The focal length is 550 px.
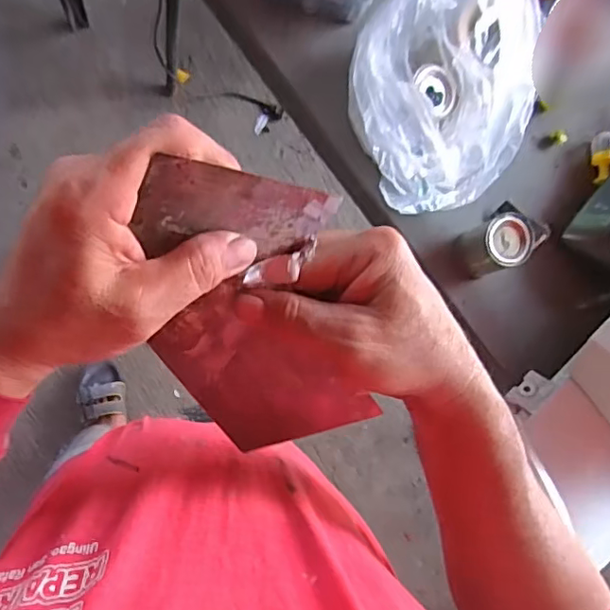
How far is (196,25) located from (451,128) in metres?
0.862

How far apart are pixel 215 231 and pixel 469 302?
61.9cm

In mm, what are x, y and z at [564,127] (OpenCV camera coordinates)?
(343, -223, 885)

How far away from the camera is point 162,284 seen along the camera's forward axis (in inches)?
9.95

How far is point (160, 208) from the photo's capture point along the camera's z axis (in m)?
0.259

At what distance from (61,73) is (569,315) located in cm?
120.6

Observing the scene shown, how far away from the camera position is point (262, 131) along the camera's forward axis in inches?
58.17

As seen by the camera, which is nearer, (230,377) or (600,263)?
(230,377)

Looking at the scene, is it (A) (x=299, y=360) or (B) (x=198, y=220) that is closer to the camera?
(B) (x=198, y=220)

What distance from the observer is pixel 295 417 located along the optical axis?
1.101ft

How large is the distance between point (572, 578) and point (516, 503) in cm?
6.1

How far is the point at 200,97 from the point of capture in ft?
4.791

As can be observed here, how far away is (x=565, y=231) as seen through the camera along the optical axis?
2.836 ft

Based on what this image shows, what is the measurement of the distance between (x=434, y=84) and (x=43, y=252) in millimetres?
641

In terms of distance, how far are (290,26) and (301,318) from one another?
639 mm

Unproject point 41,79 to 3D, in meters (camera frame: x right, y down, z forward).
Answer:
(-0.620, -0.494, 1.361)

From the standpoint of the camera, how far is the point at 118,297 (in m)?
0.245

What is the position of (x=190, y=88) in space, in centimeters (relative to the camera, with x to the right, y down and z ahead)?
(-29.1, -49.0, 145.6)

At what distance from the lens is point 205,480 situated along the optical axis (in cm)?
32.5

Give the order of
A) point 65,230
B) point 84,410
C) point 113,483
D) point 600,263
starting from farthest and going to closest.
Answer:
point 84,410 > point 600,263 > point 113,483 > point 65,230

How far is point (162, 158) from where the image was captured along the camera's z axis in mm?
243

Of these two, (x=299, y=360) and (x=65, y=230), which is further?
(x=299, y=360)

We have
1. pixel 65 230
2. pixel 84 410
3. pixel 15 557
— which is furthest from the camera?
pixel 84 410
